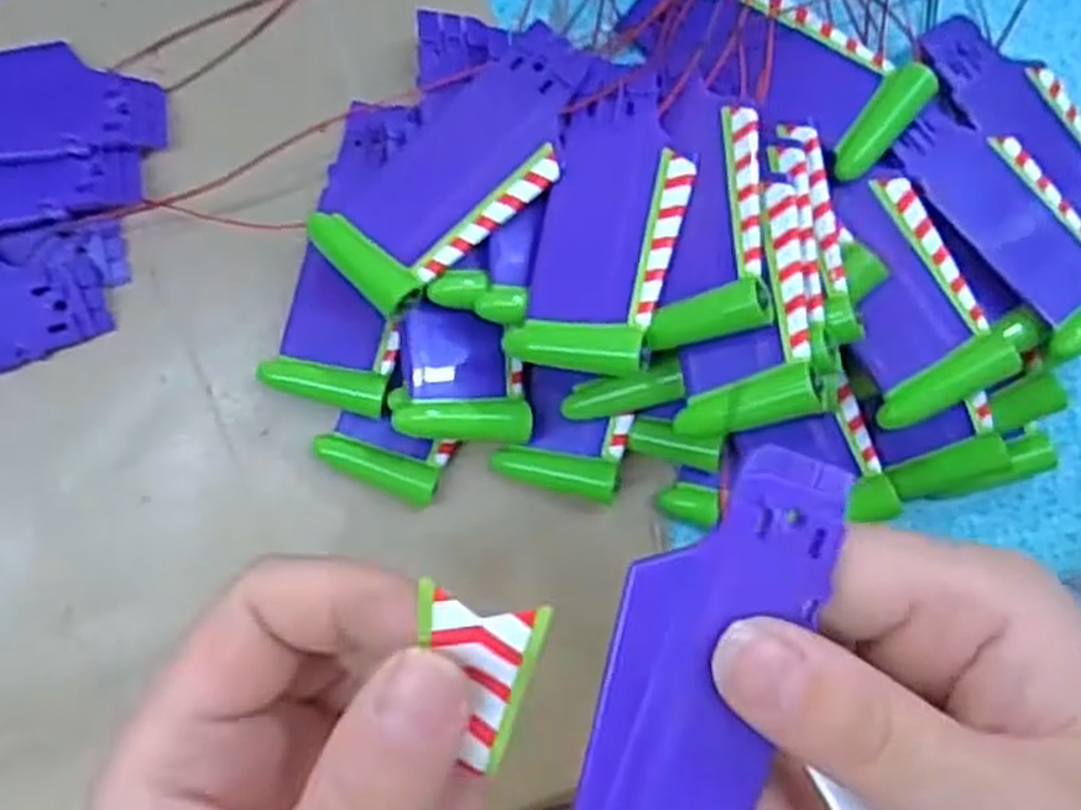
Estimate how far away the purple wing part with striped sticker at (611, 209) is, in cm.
25.7
